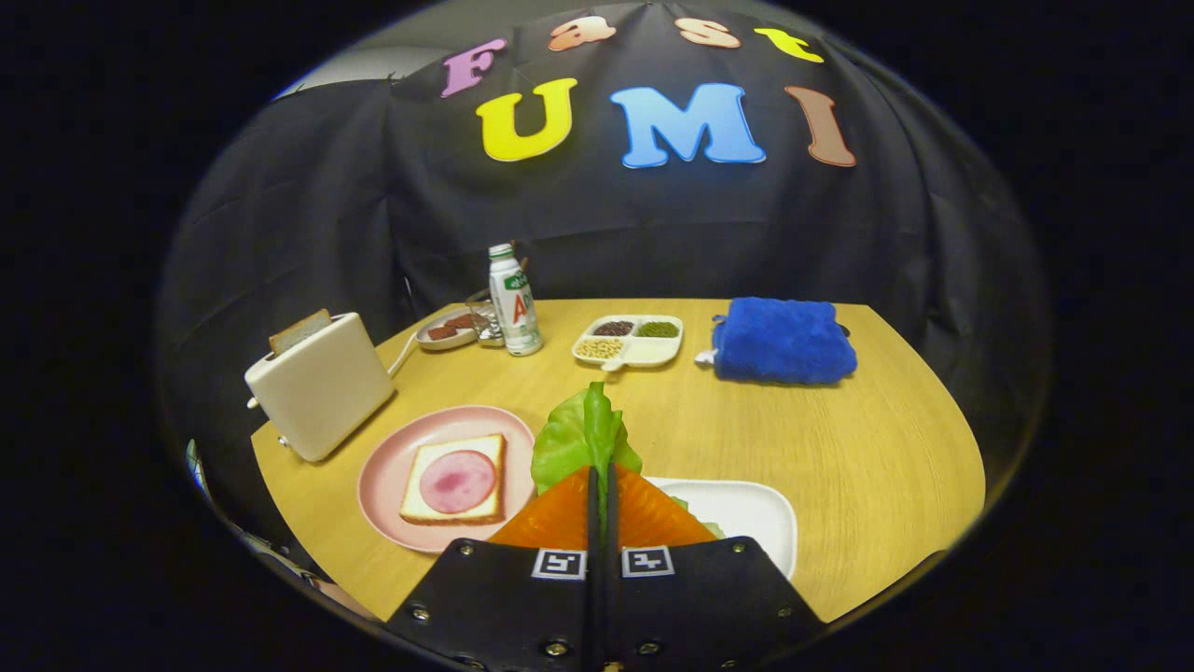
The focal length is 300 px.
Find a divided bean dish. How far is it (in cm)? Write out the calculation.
Pixel: (623, 339)
Opposite edges: (575, 343), (680, 343)
Span in the image = 680 - 575 = 105 px
Physical span: about 16.0 cm
Depth = focal length * physical span / span in the image = 300 * 16.0 / 105 = 45.7 cm
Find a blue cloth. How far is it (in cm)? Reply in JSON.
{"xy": [781, 343], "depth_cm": 31.5}
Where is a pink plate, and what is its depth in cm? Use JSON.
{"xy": [466, 421], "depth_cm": 30.8}
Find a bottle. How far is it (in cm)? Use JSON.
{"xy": [507, 278], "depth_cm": 42.8}
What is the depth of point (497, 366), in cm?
46.0
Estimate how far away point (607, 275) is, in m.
0.720
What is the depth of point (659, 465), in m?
0.249
